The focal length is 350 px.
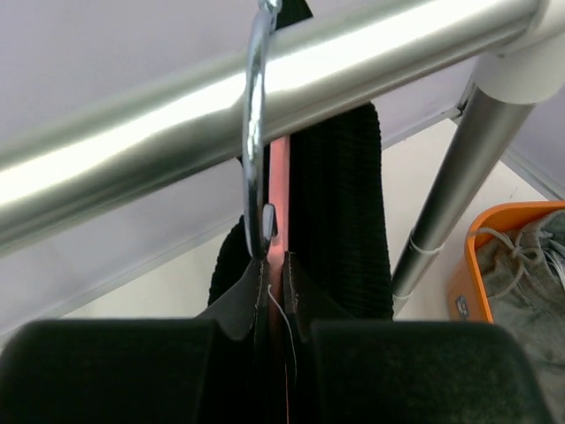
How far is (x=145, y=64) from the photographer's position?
37.9 cm

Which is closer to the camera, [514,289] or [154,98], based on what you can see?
[154,98]

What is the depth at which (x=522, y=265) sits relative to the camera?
0.419 metres

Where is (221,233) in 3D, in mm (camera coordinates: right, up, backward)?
(-115, -40, -655)

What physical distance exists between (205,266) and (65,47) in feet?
1.295

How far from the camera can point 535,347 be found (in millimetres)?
418

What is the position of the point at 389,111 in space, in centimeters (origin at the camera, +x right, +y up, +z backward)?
(20.9, 19.8, -67.4)

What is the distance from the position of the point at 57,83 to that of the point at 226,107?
36.1cm

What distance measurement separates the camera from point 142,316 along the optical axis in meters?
0.584

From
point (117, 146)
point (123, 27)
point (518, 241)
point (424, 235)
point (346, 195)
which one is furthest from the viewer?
point (518, 241)

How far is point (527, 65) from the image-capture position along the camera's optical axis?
0.327ft

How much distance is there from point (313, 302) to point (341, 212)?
0.086 metres

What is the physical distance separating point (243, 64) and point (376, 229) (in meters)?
0.116

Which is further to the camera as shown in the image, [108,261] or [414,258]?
[108,261]

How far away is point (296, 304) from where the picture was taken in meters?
0.087

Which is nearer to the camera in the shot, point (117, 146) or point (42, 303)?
point (117, 146)

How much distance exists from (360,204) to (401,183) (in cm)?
53.8

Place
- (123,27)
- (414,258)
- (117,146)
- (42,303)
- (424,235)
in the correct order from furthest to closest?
(42,303) → (123,27) → (414,258) → (424,235) → (117,146)

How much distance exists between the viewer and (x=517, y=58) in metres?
0.099

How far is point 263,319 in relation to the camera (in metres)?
0.080

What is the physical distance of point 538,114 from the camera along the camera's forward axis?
651 millimetres

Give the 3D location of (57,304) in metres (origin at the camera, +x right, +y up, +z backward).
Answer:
(-0.401, -0.164, -0.607)

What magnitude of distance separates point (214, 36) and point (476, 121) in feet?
1.156
